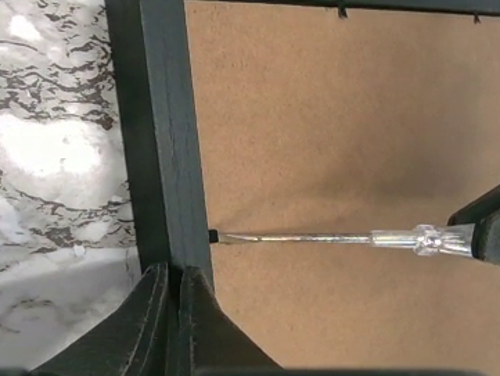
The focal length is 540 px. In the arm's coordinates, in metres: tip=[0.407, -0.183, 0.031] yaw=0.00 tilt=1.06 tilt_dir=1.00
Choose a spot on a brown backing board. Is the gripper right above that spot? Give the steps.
Brown backing board: at (364, 120)
Going straight down, the gripper lands at: (142, 271)
Error right in the image: about 0.099 m
Error up in the image: about 0.051 m
Image right, in the arm's axes = (cos(yaw), sin(yaw)) = (cos(0.00), sin(0.00)) = (1.000, 0.000)
Image up, in the arm's axes = (-sin(yaw), cos(yaw)) = (0.000, 1.000)
Move = error right * image right + error up * image up = 0.099 * (1.000, 0.000) + 0.051 * (0.000, 1.000) = (0.099, 0.051) m
New position = tip + move = (0.407, -0.183) + (0.099, 0.051) = (0.506, -0.132) m
Length of the move = sqrt(0.099^2 + 0.051^2) = 0.111 m
Lined up (within 0.02 m)? 0.111 >= 0.02, so no
